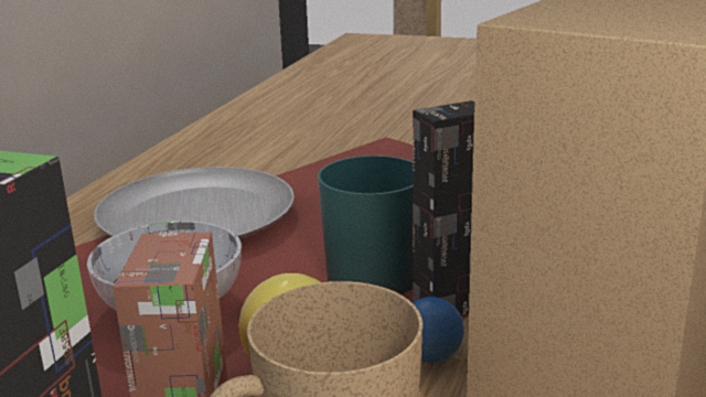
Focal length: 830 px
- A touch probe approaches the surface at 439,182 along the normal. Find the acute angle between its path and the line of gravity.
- around 90°
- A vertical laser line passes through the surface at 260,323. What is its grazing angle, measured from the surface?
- around 2°
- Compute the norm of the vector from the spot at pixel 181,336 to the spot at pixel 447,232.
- around 20.4cm
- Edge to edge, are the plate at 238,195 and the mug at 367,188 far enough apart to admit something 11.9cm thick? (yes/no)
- no
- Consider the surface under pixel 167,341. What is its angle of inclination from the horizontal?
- around 90°
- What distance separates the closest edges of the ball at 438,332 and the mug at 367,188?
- around 6.2cm
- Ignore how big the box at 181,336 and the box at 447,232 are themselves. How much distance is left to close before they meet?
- around 15.1cm
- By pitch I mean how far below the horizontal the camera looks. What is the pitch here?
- around 23°
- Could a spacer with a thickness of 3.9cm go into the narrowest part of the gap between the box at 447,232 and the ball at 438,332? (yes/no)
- no
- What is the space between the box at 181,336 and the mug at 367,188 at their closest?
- around 12.5cm
